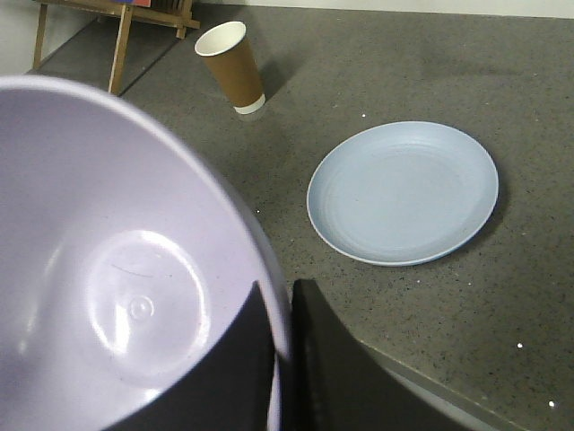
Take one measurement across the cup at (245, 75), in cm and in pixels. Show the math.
True size ~ 14.5 cm
Edges: (213, 27), (264, 102)
Size in pixels = sqrt((264 - 213)**2 + (102 - 27)**2) = 91 px
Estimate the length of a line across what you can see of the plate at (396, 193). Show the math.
True size ~ 21.6 cm
Edges: (308, 193), (497, 193)
Size in pixels = 497 - 308 = 189 px
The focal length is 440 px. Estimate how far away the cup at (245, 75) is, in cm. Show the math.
Distance from the camera = focal length * true size / size in pixels = 440 * 14.5 / 91 = 70.1 cm
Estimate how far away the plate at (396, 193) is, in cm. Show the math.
Distance from the camera = focal length * true size / size in pixels = 440 * 21.6 / 189 = 50.3 cm
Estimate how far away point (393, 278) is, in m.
0.485
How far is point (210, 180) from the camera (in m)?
0.108
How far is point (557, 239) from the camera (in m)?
0.457
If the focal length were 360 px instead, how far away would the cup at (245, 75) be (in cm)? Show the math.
Distance from the camera = focal length * true size / size in pixels = 360 * 14.5 / 91 = 57.4 cm
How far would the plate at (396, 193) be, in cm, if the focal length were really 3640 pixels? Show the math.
Distance from the camera = focal length * true size / size in pixels = 3640 * 21.6 / 189 = 416.0 cm
